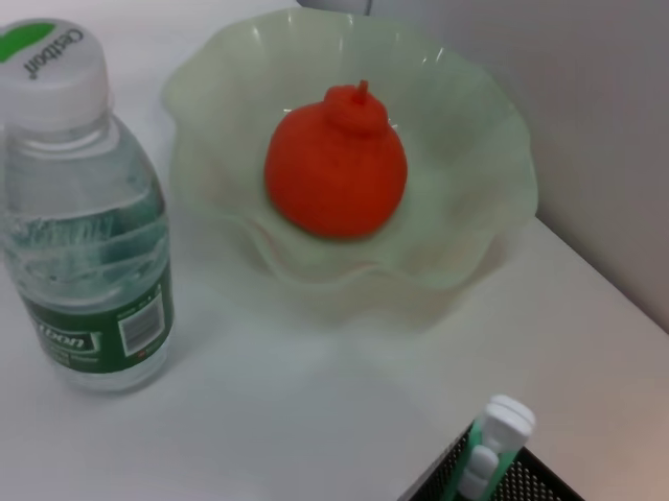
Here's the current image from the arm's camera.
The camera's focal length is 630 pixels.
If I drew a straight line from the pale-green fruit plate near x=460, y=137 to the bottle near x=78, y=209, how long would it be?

27.4 centimetres.

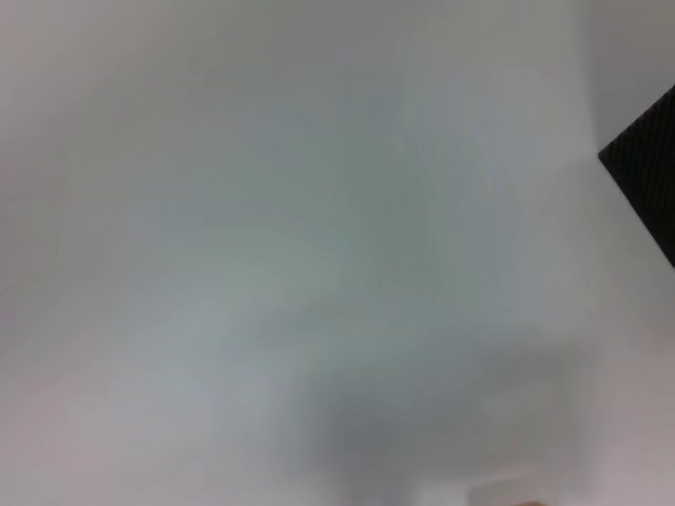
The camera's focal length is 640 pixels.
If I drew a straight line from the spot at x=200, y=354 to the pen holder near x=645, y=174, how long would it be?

15.7 centimetres.

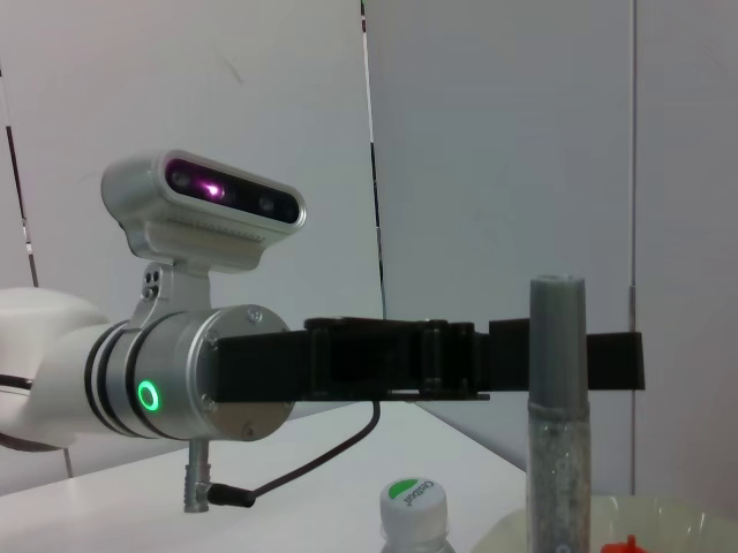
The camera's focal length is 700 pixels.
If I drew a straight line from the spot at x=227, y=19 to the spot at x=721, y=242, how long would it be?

56.5 centimetres.

